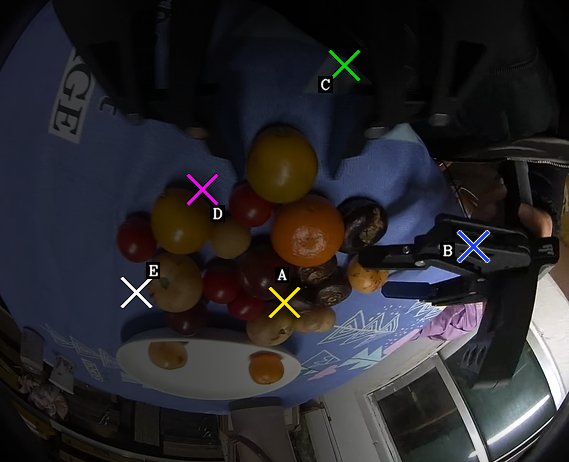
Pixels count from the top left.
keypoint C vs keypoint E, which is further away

Keypoint E

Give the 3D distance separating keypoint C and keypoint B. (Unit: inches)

Around 5.0 inches

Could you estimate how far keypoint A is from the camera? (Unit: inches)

Around 6.5 inches

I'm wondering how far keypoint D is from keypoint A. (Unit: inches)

Around 4.1 inches

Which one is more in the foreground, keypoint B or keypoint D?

Keypoint B

